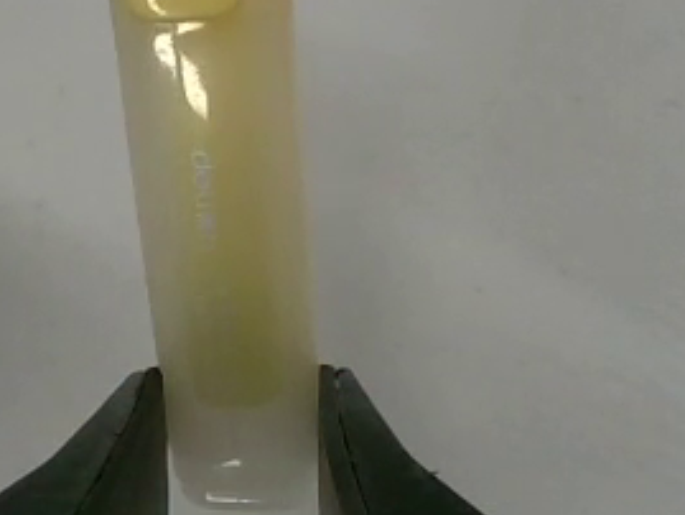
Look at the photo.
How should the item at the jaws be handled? Grip it evenly on both sides with gentle pressure, since its smooth surface could slip.
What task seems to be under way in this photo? The gripper seems to be grasping an item over a plain pale surface, perhaps to pick it up or put it down.
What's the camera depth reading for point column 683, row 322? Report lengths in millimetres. 235 millimeters.
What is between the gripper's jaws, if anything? A translucent, pale-yellow highlighter-like object
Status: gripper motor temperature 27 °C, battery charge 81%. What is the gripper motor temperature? The gripper motor temperature is 27 °C.
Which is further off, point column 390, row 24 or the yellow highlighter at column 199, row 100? Point column 390, row 24.
